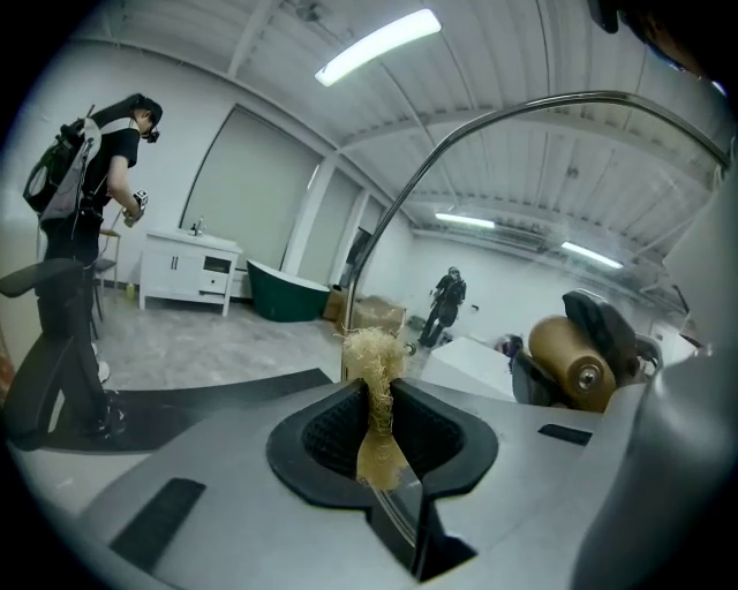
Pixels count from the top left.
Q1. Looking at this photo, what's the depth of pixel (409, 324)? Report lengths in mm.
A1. Close to 4561 millimetres.

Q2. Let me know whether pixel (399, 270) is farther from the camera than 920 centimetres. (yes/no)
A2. No.

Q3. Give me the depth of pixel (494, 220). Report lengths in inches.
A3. I'd estimate 121.1 inches.

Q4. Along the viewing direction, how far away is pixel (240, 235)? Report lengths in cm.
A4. 198.3 centimetres or so.

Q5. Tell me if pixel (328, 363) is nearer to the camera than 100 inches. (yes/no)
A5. Yes.

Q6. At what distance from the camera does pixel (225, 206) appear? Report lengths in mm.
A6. Pixel (225, 206) sits about 1702 millimetres away.

